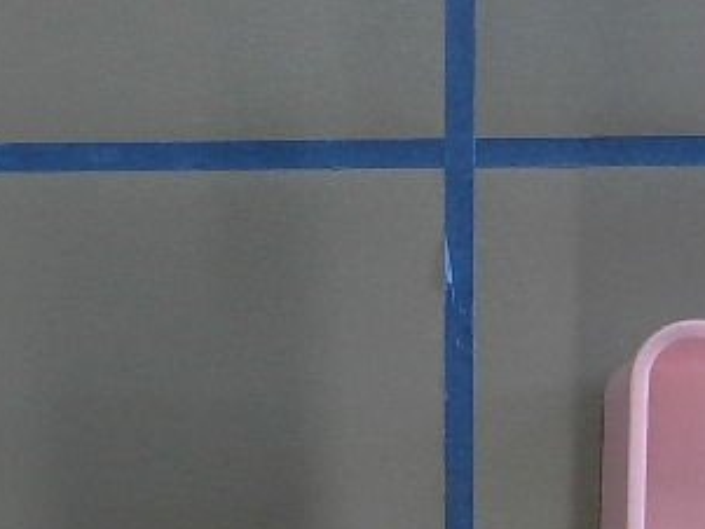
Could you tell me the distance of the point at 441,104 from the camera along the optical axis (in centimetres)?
37.1

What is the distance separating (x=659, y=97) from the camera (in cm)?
36.5

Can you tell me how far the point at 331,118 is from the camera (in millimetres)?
373

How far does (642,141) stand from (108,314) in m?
0.190

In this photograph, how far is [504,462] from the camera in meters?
0.358

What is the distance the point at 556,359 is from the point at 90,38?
0.194 metres

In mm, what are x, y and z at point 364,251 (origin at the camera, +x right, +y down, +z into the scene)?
(4, -4, 368)

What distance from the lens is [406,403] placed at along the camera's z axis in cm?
36.3

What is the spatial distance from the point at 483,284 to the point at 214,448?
107mm

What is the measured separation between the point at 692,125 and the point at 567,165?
0.143 feet

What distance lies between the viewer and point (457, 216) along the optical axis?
14.44 inches

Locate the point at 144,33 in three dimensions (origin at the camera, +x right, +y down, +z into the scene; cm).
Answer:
(-7.1, -7.9, 38.1)

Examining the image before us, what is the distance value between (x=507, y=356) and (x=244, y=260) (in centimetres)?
9.5

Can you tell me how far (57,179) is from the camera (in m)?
0.379

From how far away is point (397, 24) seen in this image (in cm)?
37.4

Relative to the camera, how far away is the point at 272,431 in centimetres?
36.6

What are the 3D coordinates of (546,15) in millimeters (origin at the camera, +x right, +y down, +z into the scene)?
(66, -84, 370)
